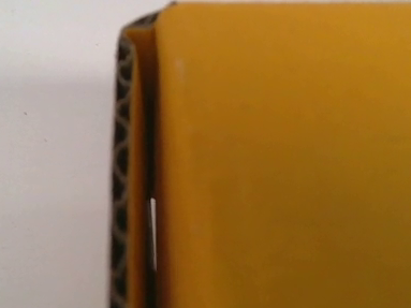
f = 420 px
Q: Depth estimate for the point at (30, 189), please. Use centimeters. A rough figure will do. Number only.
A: 23
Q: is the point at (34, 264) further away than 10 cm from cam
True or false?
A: True.
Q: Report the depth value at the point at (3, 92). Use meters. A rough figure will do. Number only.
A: 0.26
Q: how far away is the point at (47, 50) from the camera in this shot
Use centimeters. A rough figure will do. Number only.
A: 29
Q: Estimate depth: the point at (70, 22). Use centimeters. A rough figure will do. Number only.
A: 32
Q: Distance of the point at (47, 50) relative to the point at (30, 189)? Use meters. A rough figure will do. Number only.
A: 0.11
